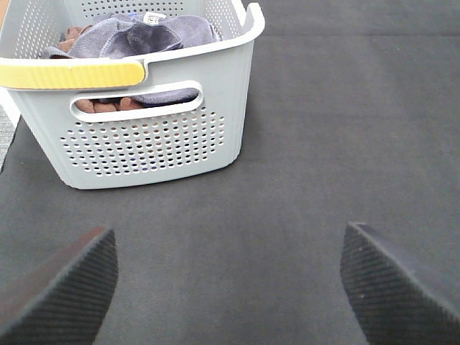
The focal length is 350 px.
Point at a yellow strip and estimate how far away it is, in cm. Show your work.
Pixel: (72, 72)
Opposite edges: (72, 65), (72, 88)
Apparent size = 88 − 65 = 23 px
Actual size ≈ 2.0 cm
Distance = focal length × actual size / apparent size = 350 × 2.0 / 23 = 30.4 cm
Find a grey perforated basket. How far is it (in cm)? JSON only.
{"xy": [152, 144], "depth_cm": 38.3}
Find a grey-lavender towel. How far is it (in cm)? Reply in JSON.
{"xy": [137, 37], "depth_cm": 48.2}
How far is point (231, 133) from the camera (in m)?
0.418
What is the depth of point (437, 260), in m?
0.391
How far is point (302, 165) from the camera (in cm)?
47.5
